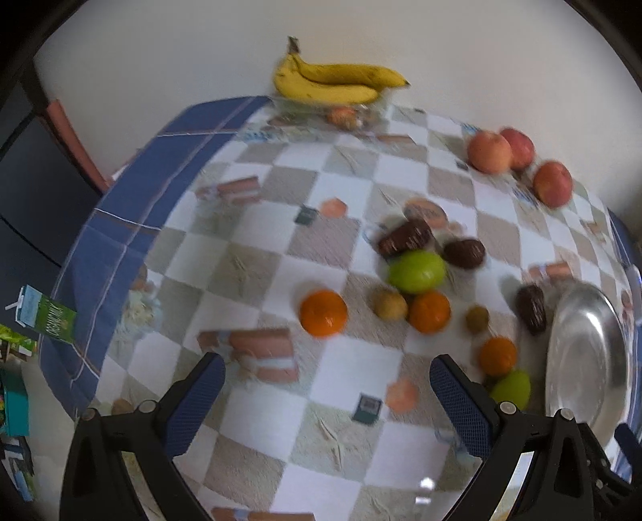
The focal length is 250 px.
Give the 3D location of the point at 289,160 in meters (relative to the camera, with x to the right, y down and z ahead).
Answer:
(-0.047, -0.164, 0.303)

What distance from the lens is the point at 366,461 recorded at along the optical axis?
0.533 ft

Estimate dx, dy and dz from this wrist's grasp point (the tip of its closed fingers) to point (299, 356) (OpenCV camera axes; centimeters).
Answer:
(-2.2, 2.9, 7.3)

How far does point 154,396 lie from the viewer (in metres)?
0.187

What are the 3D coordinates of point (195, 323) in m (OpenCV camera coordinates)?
(-0.129, 0.042, 0.219)

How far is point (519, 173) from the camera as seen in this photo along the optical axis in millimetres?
296

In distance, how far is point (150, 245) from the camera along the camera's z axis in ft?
0.864

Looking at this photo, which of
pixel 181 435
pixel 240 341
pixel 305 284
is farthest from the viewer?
pixel 305 284

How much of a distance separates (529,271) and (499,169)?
15.5 cm

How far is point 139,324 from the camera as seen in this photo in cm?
22.0

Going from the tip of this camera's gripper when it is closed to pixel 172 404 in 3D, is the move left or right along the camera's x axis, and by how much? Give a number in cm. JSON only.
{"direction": "left", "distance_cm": 5.1}

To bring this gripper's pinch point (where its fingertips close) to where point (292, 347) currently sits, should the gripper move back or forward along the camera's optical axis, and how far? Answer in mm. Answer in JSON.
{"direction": "forward", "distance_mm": 76}

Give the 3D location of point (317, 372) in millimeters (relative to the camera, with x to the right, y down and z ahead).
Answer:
(-6, 76, 197)

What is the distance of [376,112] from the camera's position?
0.991ft

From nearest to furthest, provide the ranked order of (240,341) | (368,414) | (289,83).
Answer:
1. (368,414)
2. (240,341)
3. (289,83)

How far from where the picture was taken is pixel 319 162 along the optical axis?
0.297 m

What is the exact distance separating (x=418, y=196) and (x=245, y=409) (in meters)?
0.289

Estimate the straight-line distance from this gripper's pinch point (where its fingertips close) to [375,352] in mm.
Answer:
87

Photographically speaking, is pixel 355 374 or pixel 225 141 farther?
pixel 225 141

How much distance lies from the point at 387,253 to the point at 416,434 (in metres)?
0.169

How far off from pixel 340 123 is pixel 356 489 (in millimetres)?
455

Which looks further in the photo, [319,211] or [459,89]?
[459,89]

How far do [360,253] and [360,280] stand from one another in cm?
2.9

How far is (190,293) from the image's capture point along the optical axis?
0.762 feet

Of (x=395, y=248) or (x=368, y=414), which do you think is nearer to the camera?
(x=368, y=414)

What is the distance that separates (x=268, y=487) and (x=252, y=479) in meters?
0.015

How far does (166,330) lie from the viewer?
0.216m
